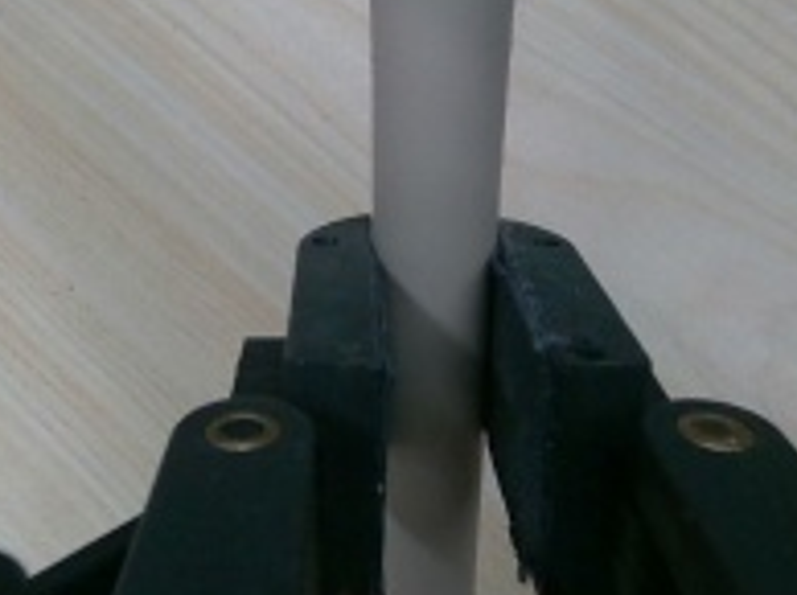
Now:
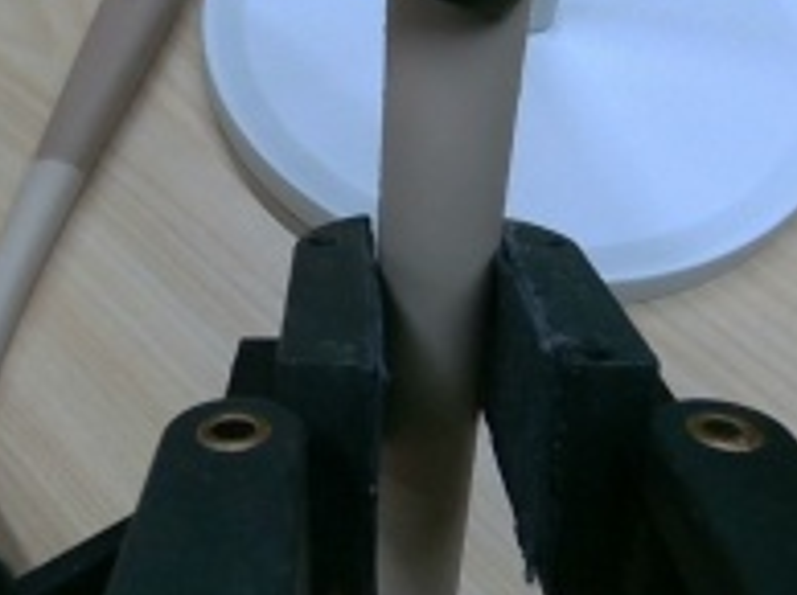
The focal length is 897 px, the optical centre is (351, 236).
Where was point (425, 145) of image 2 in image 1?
moved
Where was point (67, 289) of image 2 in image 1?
out of view
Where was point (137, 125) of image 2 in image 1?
out of view
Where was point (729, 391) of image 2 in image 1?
[675, 46]
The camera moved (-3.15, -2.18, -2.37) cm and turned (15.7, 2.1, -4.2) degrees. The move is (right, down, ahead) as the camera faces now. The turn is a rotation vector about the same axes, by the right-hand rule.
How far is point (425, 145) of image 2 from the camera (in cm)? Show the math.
Match in image 1: it moved, so can't triangulate
Depth by eye ≈ 7.5 cm
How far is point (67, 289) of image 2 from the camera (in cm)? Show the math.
Match in image 1: out of view, so can't triangulate
Depth by eye ≈ 24.3 cm
